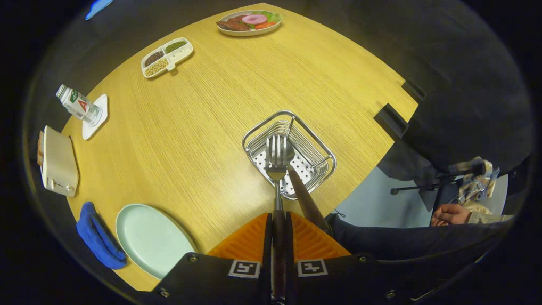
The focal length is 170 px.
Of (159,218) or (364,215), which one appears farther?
(364,215)

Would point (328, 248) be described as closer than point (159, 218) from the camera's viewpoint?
Yes

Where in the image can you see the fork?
(276, 159)

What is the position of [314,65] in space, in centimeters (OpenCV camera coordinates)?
(9.8, -23.1, 34.9)

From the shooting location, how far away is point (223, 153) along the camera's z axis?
0.285 metres

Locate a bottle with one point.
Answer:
(76,103)

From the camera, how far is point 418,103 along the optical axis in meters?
0.309

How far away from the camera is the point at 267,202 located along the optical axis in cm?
25.9

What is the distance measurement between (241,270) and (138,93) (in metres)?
0.492

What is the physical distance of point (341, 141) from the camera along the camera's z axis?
286 mm

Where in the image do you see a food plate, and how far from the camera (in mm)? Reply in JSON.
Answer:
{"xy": [249, 22], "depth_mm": 381}

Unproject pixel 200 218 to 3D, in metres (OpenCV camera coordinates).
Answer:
(-0.116, 0.124, 0.250)

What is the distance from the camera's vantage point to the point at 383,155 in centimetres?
27.2

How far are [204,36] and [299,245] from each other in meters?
0.616

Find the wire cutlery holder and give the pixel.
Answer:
[321,151]

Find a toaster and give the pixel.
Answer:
(58,161)

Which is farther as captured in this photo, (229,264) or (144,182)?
(144,182)

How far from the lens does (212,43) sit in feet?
1.264

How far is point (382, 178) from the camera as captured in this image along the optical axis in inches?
41.23

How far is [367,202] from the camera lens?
1000 mm

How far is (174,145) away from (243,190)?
0.523 feet

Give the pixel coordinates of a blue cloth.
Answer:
[96,236]

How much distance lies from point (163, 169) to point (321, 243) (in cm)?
29.4
